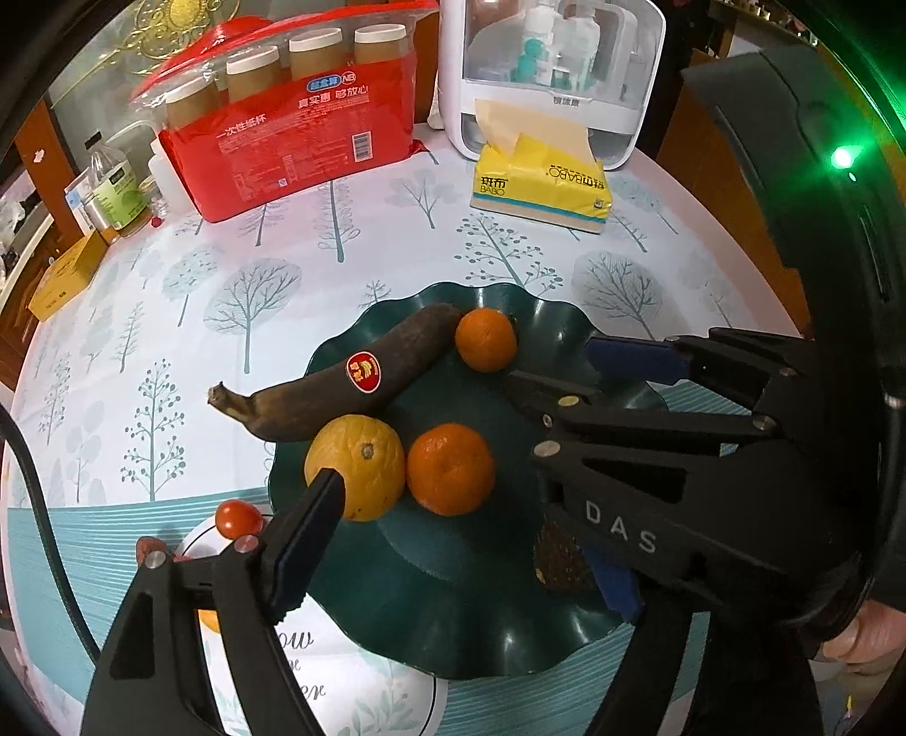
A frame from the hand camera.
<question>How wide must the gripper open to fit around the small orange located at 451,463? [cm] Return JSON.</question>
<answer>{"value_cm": 4.2}</answer>
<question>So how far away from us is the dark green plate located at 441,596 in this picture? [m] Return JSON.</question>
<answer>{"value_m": 0.162}</answer>
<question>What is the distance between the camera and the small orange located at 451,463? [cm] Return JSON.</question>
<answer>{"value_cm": 16.0}</answer>
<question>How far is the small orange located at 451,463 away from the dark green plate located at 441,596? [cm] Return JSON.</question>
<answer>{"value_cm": 7.7}</answer>
